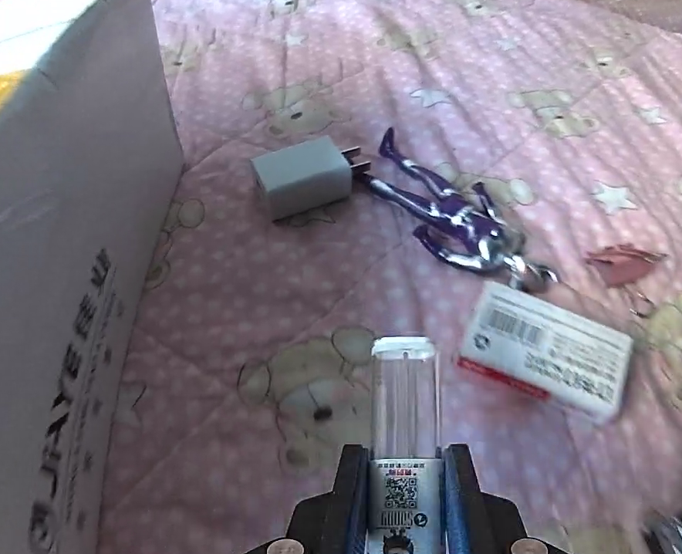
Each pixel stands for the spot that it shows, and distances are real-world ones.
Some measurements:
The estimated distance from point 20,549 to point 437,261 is 7.8 inches.
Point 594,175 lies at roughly 10.1 inches from the camera.
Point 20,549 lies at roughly 3.7 inches from the camera.
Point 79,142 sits 5.4 inches from the camera.
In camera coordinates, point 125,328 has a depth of 7.3 inches.
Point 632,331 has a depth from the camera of 7.6 inches.
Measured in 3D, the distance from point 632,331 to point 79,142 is 9.5 inches.
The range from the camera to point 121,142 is 6.8 inches.
